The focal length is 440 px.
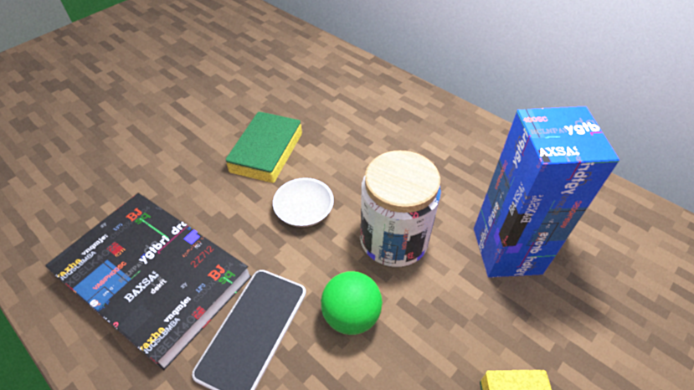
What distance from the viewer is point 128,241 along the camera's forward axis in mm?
544

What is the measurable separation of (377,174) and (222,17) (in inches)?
25.46

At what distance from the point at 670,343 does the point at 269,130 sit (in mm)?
564

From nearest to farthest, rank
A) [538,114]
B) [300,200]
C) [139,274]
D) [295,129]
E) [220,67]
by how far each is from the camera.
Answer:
[538,114] < [139,274] < [300,200] < [295,129] < [220,67]

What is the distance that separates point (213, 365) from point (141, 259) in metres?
0.16

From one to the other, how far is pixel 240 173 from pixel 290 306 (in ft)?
0.74

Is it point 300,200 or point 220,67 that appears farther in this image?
point 220,67

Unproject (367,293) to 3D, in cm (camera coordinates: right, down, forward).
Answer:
(2.1, 10.1, 45.5)

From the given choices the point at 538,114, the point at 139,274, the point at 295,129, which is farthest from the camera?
the point at 295,129

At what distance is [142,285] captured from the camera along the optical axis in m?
0.51

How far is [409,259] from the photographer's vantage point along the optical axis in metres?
0.53

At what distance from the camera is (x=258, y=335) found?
0.48 metres

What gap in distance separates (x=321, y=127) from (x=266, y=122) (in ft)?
0.29

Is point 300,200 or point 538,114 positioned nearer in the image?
point 538,114

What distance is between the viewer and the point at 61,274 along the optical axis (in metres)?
0.51

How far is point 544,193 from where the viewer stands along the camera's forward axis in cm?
41.6

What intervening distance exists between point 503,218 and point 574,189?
82 mm

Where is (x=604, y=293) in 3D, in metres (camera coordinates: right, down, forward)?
(0.301, 0.115, 0.522)

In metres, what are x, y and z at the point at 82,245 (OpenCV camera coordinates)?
(-0.325, 0.062, 0.540)

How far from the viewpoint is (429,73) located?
89.1 centimetres

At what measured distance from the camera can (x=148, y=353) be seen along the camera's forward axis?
1.491 ft

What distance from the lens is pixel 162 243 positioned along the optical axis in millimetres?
542
